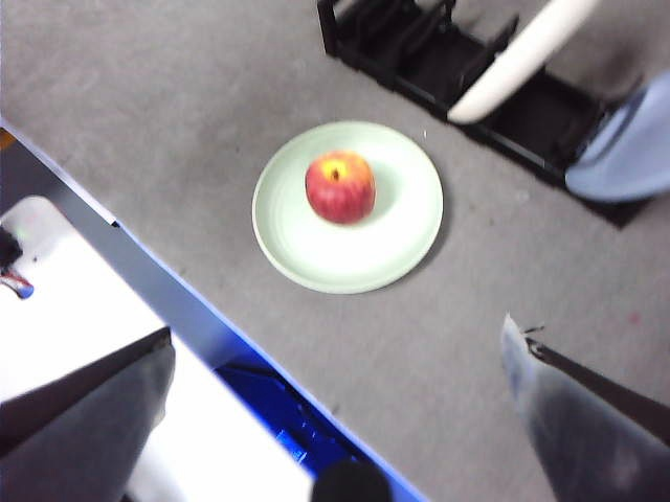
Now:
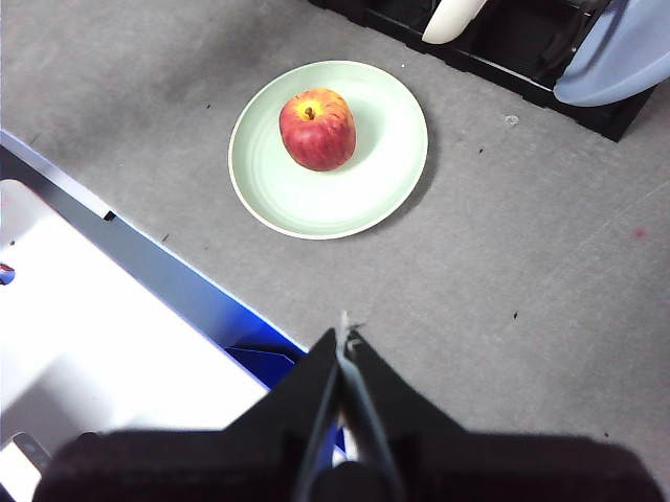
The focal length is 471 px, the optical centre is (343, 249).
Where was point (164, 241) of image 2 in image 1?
[182, 273]
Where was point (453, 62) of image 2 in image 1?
[473, 134]
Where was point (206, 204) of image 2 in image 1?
[226, 243]
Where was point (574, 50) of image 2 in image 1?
[587, 142]
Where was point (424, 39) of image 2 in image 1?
[451, 117]
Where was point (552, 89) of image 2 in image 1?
[563, 174]
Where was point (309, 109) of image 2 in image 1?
[335, 170]
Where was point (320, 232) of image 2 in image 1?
[333, 283]
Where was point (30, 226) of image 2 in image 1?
[53, 243]
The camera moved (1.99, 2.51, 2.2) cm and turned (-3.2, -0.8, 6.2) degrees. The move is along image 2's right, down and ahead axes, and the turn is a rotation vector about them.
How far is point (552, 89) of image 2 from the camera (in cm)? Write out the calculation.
Same point in image 1: (563, 174)
Lens distortion: small
Corrected for the turn = (563, 174) rotated by (3.2, 0.8, -6.2) degrees = (563, 122)
Shift in y = 122 - 89 = 33 px
Pixels from centre = 122 - 249 = -127 px
Depth = (focal length * move down - pixels from centre * move ahead) / shift = (471 * 2.51 - (-127) * 2.2) / 33 = (1182.21 - (-279.4)) / 33 = 1461.61 / 33 = 44.3 cm
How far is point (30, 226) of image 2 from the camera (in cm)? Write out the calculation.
Same point in image 1: (53, 243)
Lens distortion: small
Corrected for the turn = (53, 243) rotated by (3.2, 0.8, -6.2) degrees = (61, 248)
Shift in x = 61 - 30 = 31 px
Pixels from centre = 61 - 343 = -282 px
Depth = (focal length * move right - pixels from centre * move ahead) / shift = (471 * 1.99 - (-282) * 2.2) / 31 = (937.29 - (-620.4)) / 31 = 1557.69 / 31 = 50.2 cm
